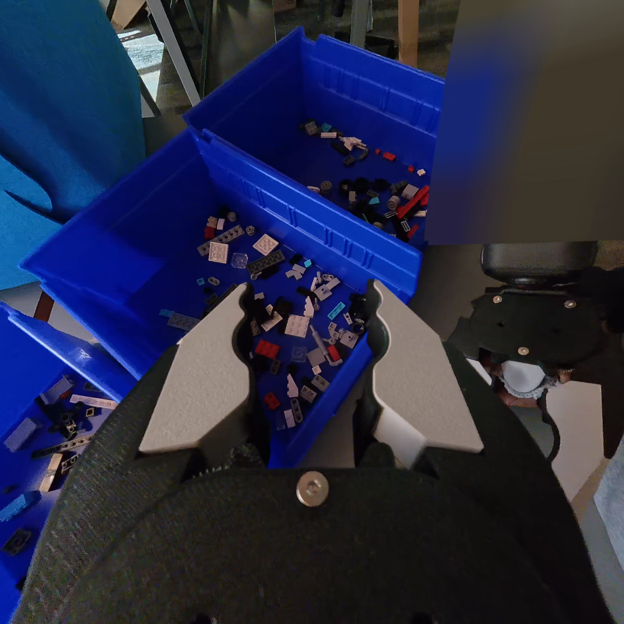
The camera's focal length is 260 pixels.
the spot at (168, 366) camera distance: 0.082 m
closer to viewer the spot at (105, 432) vs the spot at (68, 118): the spot at (105, 432)
less depth (the spot at (318, 49) vs the spot at (16, 7)): the spot at (16, 7)
the spot at (575, 295) depth estimate: 0.176 m
sensor-to-spot at (161, 341) distance: 0.299 m
